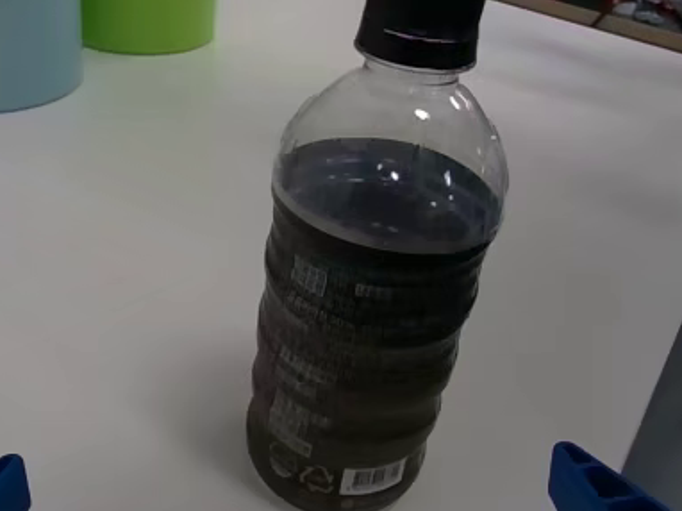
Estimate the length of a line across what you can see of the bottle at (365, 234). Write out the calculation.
Actual span ≈ 6.3 cm
Opposite edges: (271, 218), (485, 255)
Span in the image = √((485 - 271)² + (255 - 218)²) = 217 px
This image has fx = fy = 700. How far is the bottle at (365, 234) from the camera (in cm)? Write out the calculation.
Depth = focal length · actual span / span in the image = 700 · 6.3 / 217 = 20.3 cm
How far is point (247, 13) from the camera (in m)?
0.762
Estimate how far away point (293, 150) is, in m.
0.197
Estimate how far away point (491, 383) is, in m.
0.326
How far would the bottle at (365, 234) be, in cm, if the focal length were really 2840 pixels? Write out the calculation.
Depth = focal length · actual span / span in the image = 2840 · 6.3 / 217 = 82.5 cm
